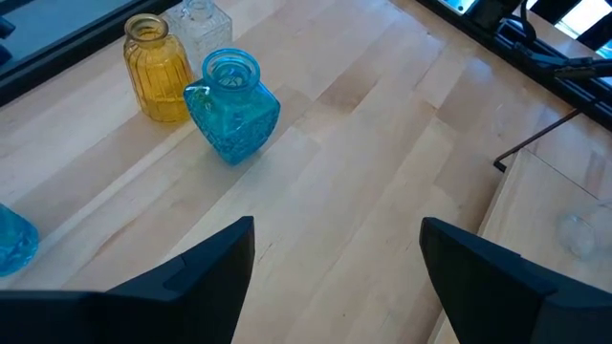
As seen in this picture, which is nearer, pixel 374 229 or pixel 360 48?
pixel 374 229

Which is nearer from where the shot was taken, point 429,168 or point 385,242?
point 385,242

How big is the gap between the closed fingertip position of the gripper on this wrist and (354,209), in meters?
0.26

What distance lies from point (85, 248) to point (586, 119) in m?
0.73

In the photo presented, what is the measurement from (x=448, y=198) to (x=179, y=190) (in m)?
0.33

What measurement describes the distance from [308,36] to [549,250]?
0.41m

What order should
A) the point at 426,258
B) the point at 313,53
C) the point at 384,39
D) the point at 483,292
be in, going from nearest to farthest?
the point at 483,292, the point at 426,258, the point at 313,53, the point at 384,39

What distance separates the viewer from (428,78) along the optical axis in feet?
1.57

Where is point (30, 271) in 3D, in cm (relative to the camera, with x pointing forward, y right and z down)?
(27.6, -25.1, 8.7)

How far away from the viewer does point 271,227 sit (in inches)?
13.23

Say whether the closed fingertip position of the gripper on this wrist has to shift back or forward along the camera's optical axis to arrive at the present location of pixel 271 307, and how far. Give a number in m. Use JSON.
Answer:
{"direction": "forward", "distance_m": 0.195}

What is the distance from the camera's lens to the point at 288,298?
31.1 centimetres

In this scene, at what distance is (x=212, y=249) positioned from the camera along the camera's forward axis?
0.08 meters

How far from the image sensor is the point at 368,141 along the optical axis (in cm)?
40.7

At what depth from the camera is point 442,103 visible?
1.519ft

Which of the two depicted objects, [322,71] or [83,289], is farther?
[322,71]

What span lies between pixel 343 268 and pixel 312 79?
25.4 cm

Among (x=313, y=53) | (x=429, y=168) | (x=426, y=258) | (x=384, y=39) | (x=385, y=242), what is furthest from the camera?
(x=384, y=39)

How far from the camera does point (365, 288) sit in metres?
0.33

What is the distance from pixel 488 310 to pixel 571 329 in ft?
0.07

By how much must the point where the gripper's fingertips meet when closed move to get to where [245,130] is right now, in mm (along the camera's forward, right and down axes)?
(176, -68, -60)

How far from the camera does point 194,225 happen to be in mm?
321

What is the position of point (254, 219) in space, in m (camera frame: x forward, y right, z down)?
(0.336, -0.058, 0.048)

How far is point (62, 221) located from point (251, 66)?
23.7 centimetres

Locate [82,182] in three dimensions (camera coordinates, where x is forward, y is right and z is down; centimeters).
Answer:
(31.4, -23.2, 0.8)

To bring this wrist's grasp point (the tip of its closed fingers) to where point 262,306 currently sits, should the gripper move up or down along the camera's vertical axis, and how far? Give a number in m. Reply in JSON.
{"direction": "down", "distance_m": 0.110}

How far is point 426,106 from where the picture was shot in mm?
454
